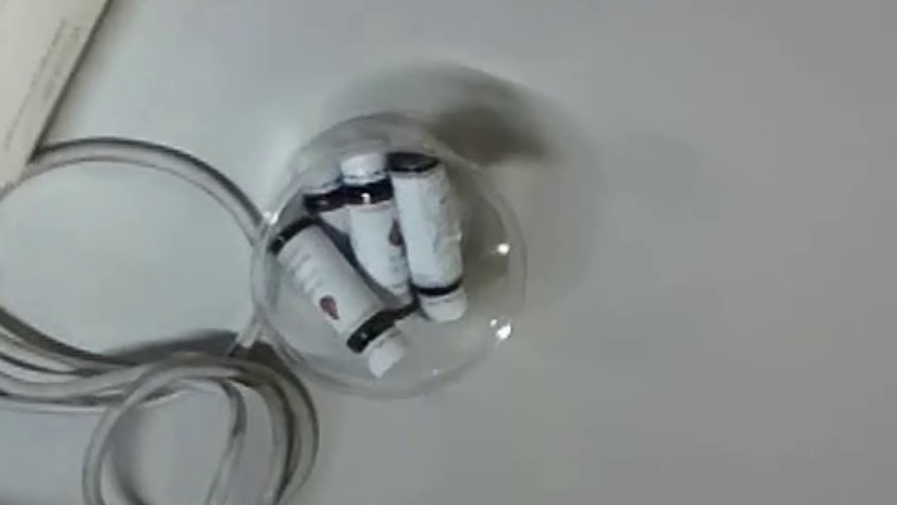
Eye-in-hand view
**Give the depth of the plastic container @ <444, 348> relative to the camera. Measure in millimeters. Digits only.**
660

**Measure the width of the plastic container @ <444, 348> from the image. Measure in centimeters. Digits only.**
12.7

